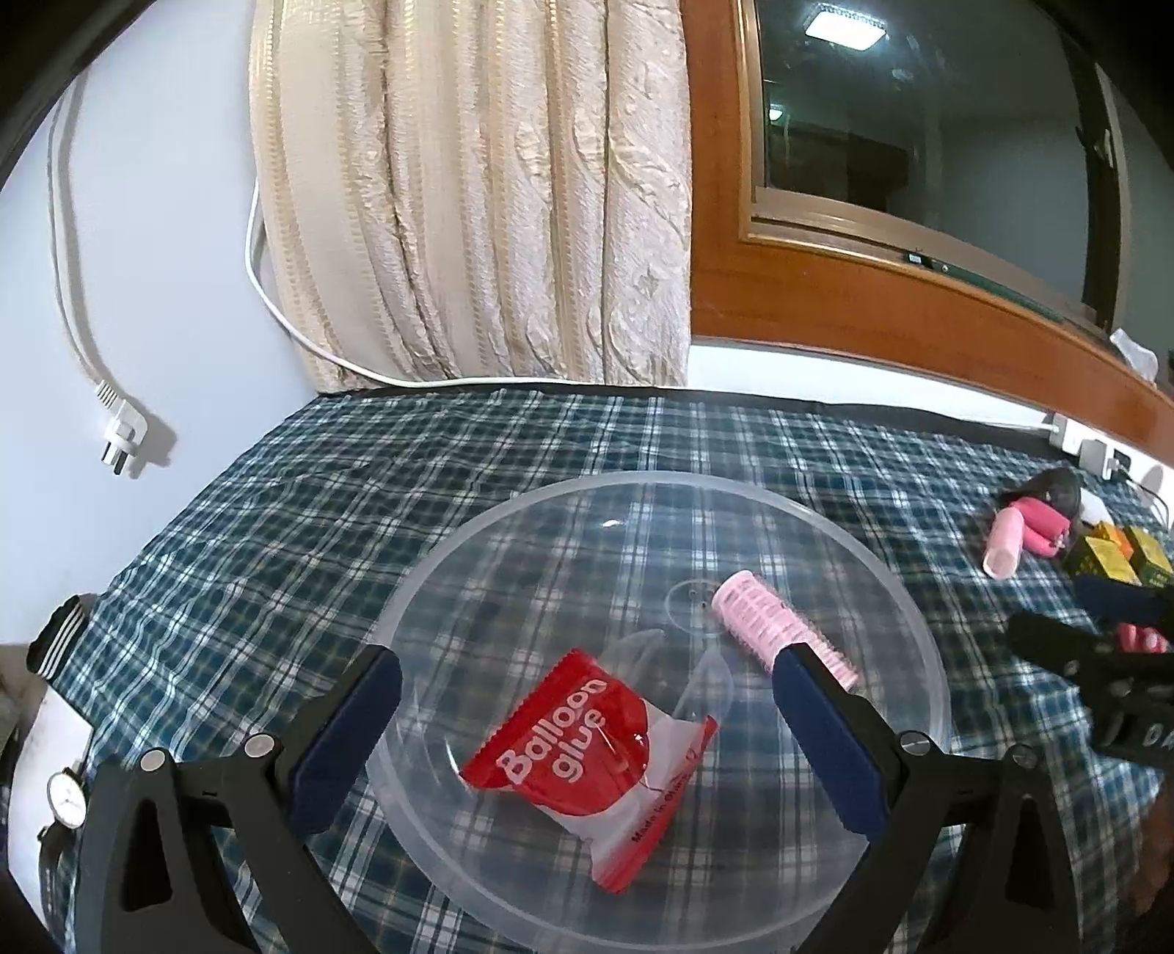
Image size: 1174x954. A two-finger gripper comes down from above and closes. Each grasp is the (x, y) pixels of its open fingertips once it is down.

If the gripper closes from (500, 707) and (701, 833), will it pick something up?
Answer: Yes

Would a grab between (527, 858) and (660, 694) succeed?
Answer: Yes

